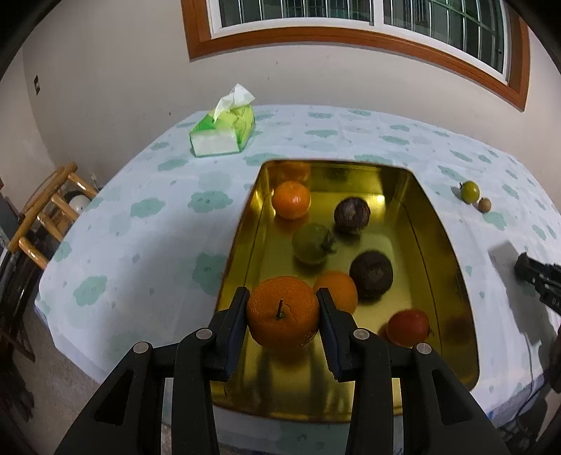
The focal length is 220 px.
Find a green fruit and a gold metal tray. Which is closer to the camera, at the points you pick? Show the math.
Green fruit: pixel (312, 240), depth ~ 17.9 cm
Gold metal tray: pixel (269, 384), depth ~ 12.9 cm
Comparison: 12.9 < 17.9
Closer to the camera: gold metal tray
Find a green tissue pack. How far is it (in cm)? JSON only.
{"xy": [224, 130], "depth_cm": 32.5}
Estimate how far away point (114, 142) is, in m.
0.98
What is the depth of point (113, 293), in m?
0.18
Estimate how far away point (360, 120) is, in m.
0.45
